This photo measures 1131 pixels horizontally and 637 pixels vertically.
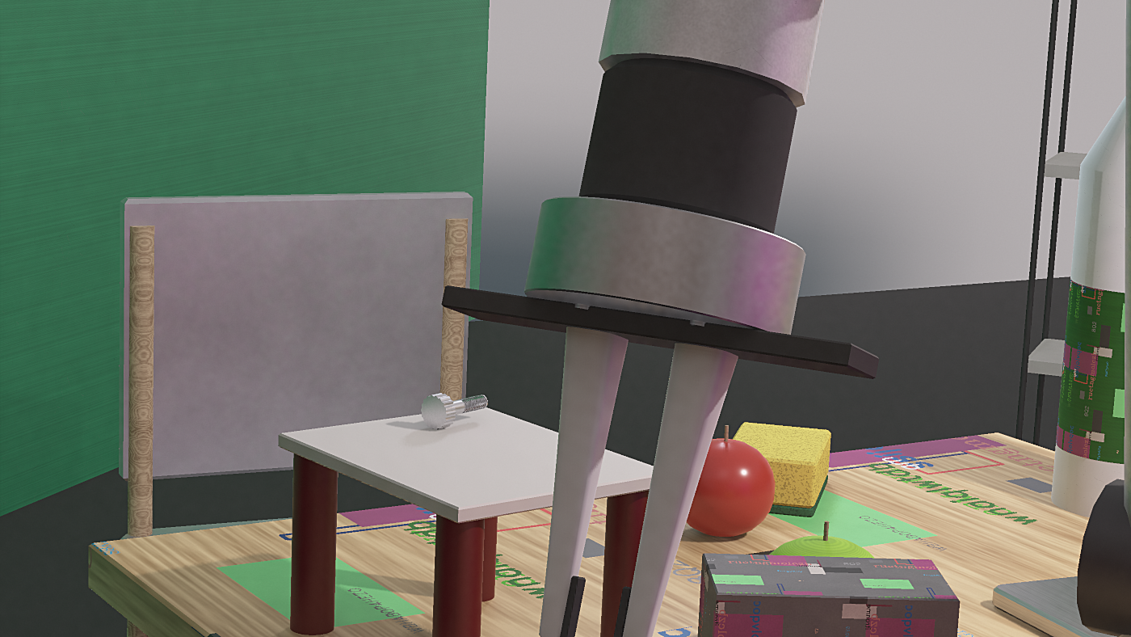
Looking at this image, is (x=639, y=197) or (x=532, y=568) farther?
(x=532, y=568)

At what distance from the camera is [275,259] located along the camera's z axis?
8.447 feet

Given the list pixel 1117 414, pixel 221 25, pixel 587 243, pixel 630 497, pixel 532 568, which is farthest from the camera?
pixel 221 25

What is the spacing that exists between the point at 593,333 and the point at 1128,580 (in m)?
0.515

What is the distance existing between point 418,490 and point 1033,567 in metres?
0.466

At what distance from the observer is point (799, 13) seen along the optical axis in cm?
58.2

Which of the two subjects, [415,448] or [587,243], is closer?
[587,243]

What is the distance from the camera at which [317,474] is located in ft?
3.870

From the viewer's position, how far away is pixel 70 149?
168.90 inches

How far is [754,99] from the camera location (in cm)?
57.5

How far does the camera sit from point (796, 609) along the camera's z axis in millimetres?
1058

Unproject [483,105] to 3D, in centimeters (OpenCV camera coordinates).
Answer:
(-22.8, -59.3, 618.6)

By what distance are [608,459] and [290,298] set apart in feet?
4.816

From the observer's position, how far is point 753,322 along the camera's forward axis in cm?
56.6

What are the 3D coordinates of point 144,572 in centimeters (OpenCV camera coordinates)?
(-24.5, 14.8, 129.0)

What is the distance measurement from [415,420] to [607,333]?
0.650 metres

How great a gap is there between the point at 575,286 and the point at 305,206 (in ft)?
6.688

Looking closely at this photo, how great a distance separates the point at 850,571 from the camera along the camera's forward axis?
1098 millimetres

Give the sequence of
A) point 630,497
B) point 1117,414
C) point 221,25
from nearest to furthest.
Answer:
point 630,497
point 1117,414
point 221,25

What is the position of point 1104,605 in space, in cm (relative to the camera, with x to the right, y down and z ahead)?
(25.1, 13.4, 103.6)

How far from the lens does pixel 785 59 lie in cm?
57.9

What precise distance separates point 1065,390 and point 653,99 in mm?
990
